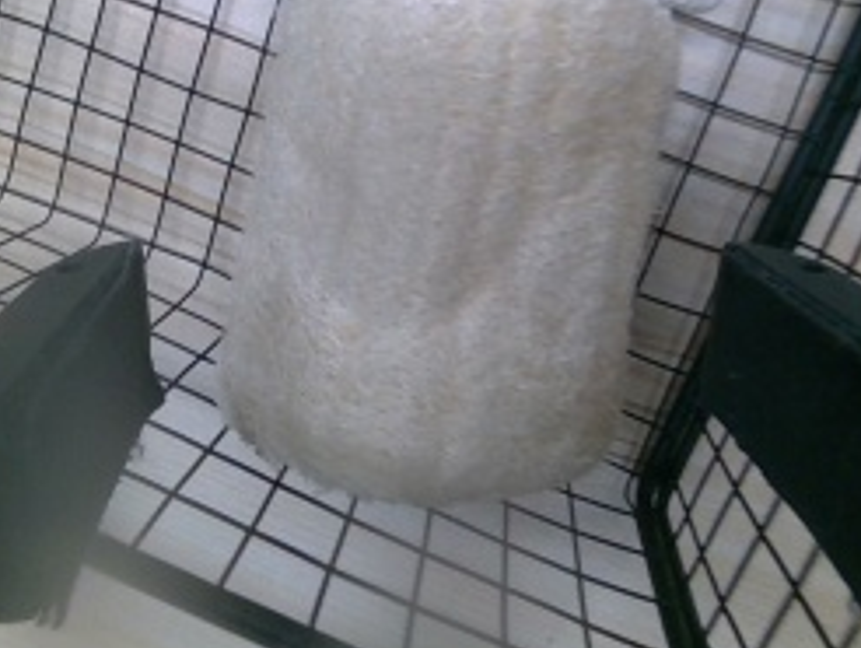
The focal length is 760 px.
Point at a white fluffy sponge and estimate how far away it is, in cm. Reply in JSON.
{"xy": [453, 222], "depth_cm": 9.9}
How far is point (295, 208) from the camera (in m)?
0.108
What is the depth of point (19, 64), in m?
0.179
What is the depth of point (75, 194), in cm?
18.1
